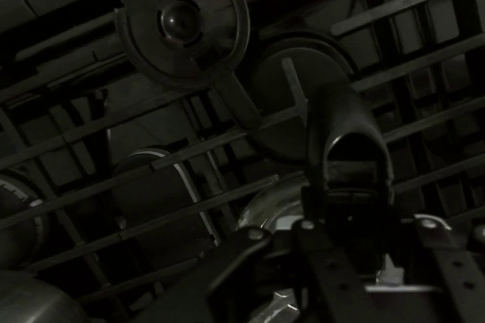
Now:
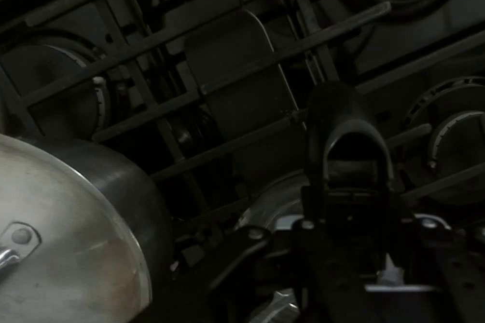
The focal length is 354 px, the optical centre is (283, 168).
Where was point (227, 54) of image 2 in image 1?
[149, 193]
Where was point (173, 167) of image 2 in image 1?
[98, 293]
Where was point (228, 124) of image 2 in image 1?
[151, 248]
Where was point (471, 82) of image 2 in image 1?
hidden
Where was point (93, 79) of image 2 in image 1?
[31, 205]
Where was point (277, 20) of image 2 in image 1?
[193, 167]
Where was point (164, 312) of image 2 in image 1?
on the gripper
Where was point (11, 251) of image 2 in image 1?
out of view
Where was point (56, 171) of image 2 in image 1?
out of view
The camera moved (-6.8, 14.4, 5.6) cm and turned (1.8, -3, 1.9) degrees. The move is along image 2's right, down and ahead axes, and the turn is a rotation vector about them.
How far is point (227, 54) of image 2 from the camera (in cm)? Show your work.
Match in image 1: (149, 193)
Lens distortion: small
Corrected for the turn = (149, 193) rotated by (-1.8, 3, -1.9) degrees = (171, 208)
Parallax in y = 208 - 54 = 154 px
Pixels from centre = 208 - 168 = 40 px
Depth = (focal length * move down - pixels from centre * move ahead) / parallax = (354 * 14.4 - 40 * 5.6) / 154 = (5097.6 - 224) / 154 = 4873.6 / 154 = 31.6 cm
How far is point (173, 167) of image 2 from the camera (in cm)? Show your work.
Match in image 1: (98, 293)
Lens distortion: small
Corrected for the turn = (98, 293) rotated by (-1.8, 3, -1.9) degrees = (123, 308)
Parallax in y = 308 - 167 = 141 px
Pixels from centre = 308 - 168 = 140 px
Depth = (focal length * move down - pixels from centre * move ahead) / parallax = (354 * 14.4 - 140 * 5.6) / 141 = (5097.6 - 784) / 141 = 4313.6 / 141 = 30.6 cm
